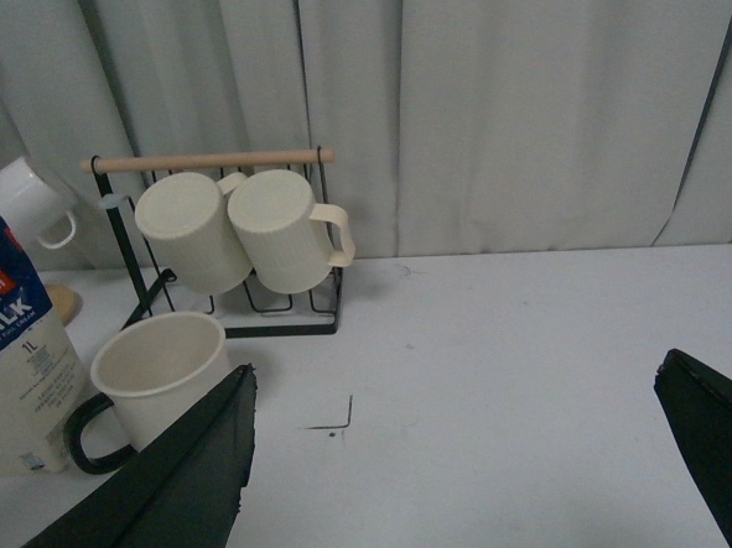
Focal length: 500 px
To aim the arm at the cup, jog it 211 mm left and 220 mm down.
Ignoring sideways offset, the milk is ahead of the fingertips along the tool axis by 194 mm.
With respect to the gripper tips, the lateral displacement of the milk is 275 mm left.
